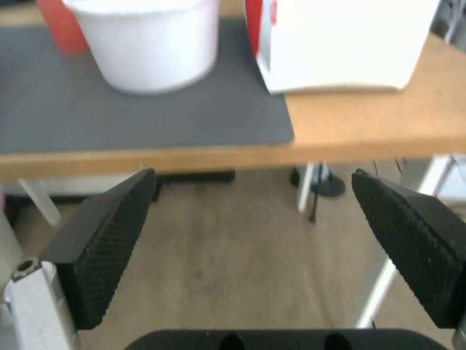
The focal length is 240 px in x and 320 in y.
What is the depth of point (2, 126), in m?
0.301
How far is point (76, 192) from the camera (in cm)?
130.4
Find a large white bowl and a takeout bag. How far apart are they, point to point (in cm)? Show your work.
Large white bowl: pixel (145, 43), depth ≈ 29.5 cm
Takeout bag: pixel (340, 43), depth ≈ 30.6 cm
Gap across the image ≈ 25.1 cm
Depth gap = 30.6 - 29.5 = 1.1 cm
Total distance = √(gap across the image² + depth gap²) = √(25.1² + 1.1²) = 25.1 cm
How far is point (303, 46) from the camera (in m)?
0.308
